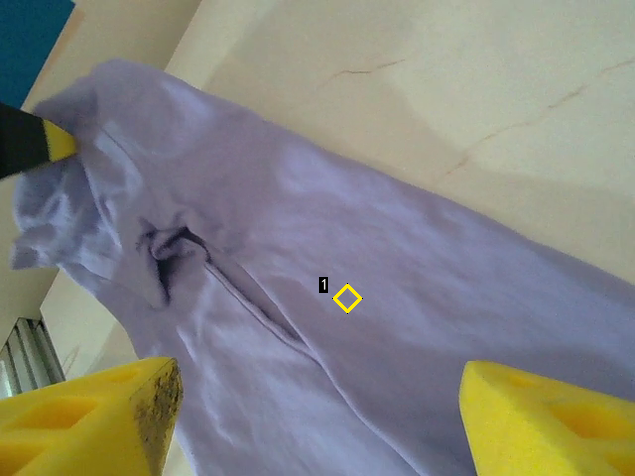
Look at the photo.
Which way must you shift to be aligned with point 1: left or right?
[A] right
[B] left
[A]

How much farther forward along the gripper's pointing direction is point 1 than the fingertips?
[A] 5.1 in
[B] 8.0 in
[A]

